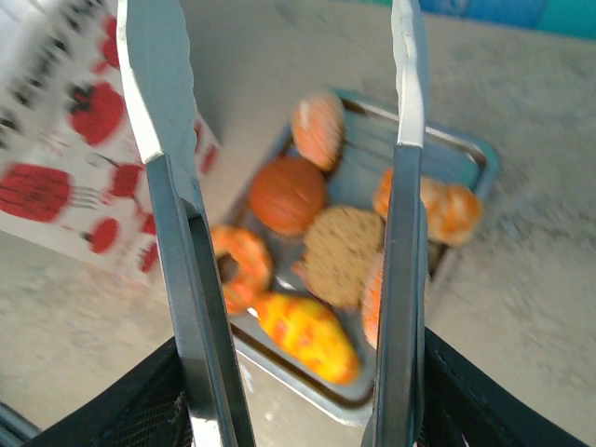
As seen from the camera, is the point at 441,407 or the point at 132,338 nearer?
the point at 441,407

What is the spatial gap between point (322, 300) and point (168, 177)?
324 mm

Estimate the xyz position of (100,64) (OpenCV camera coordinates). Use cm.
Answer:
(-16.5, -13.0, 30.0)

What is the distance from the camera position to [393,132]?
467 millimetres

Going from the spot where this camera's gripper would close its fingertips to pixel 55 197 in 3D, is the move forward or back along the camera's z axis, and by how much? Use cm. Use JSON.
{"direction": "forward", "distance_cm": 20.9}

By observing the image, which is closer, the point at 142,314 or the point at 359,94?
the point at 142,314

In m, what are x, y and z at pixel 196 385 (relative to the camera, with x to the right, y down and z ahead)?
(-0.021, 0.034, 0.075)

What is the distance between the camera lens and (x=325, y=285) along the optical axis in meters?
0.387

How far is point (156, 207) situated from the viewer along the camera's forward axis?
88 millimetres

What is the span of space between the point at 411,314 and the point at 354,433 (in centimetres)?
33.8

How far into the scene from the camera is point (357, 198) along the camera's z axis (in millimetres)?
443

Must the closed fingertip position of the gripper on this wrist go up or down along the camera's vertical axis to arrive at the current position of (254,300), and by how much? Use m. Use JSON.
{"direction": "down", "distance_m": 0.053}

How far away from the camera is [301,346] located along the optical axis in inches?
14.11

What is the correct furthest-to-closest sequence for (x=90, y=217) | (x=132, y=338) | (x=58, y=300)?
(x=58, y=300) → (x=132, y=338) → (x=90, y=217)

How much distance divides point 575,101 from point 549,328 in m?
0.280

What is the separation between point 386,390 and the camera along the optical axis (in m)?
0.072

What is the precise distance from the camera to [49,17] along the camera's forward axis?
25.6 centimetres

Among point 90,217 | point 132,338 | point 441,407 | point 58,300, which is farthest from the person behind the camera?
point 58,300

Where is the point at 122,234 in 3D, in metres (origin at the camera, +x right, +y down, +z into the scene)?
(-0.186, 0.014, 0.385)

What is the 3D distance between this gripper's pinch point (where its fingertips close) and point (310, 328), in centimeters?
27.5

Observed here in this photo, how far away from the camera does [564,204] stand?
399 mm

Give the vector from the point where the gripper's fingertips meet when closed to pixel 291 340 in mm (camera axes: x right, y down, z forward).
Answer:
(-8, 85, 266)

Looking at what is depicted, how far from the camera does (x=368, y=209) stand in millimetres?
436

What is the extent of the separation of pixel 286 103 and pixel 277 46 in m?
0.114

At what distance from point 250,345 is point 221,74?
400mm

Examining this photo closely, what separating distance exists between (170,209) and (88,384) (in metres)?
0.436

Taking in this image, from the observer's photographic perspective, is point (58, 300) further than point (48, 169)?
Yes
